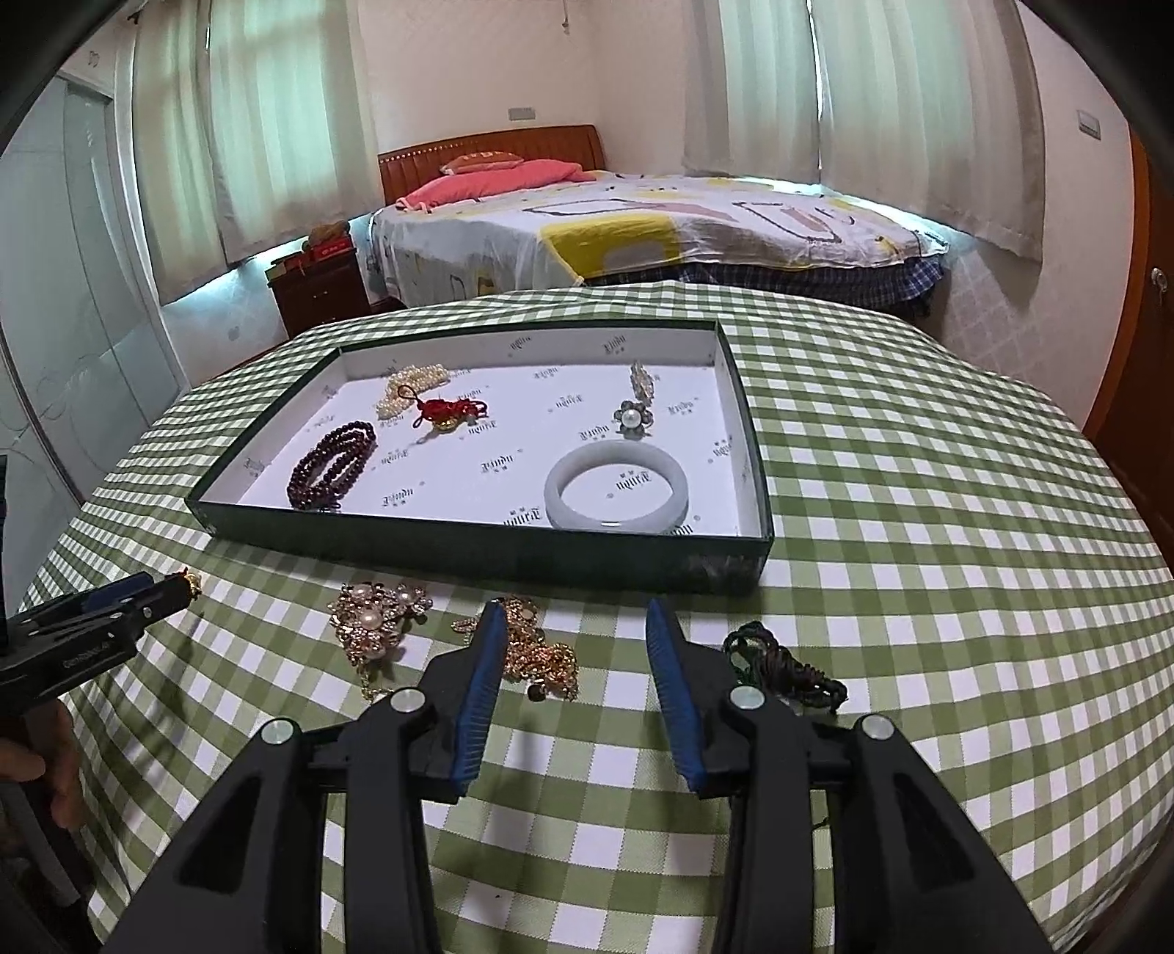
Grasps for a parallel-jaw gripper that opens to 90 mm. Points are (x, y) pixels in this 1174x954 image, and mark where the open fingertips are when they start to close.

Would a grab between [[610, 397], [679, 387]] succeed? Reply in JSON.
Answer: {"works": false, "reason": "slips"}

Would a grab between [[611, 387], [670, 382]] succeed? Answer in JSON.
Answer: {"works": true}

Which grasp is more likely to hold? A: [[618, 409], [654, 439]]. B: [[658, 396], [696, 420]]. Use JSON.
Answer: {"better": "A", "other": "misses"}

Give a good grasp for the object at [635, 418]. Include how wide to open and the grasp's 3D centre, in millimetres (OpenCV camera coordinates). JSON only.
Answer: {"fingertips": [[589, 425], [679, 421]], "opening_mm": 54, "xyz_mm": [36, -48, 261]}

